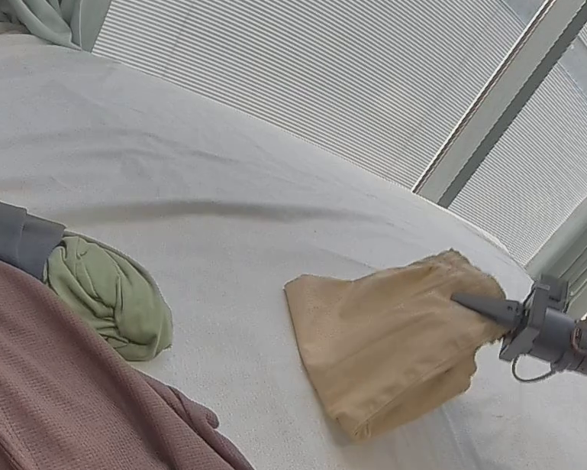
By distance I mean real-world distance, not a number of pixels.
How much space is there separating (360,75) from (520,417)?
1158 mm

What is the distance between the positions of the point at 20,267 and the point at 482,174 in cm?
158.4

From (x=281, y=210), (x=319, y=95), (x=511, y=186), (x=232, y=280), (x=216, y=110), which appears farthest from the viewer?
(x=511, y=186)

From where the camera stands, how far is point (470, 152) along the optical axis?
1449 millimetres

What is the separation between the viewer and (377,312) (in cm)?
43.4

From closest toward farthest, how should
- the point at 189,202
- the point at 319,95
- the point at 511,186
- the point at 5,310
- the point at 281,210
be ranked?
the point at 5,310
the point at 189,202
the point at 281,210
the point at 319,95
the point at 511,186

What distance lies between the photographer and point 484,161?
4.833 feet

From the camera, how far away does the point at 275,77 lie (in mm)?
1265

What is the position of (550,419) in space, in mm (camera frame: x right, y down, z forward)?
(450, 304, 549)

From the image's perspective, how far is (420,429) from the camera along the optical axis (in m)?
0.40

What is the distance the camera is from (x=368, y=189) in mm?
1130

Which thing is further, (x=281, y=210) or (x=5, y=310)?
(x=281, y=210)

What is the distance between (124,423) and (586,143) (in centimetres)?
192.7

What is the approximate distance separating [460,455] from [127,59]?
128.8 centimetres

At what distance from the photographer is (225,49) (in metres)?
1.19

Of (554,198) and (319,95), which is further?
(554,198)

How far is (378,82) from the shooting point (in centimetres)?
134.5

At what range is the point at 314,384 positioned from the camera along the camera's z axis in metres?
0.38

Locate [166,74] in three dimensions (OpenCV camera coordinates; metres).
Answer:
(-0.384, -0.493, 1.186)

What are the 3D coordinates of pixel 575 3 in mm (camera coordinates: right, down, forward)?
(970, -899, 1163)

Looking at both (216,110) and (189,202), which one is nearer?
(189,202)

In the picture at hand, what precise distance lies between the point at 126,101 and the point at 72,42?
0.39 m

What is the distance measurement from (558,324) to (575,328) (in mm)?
20
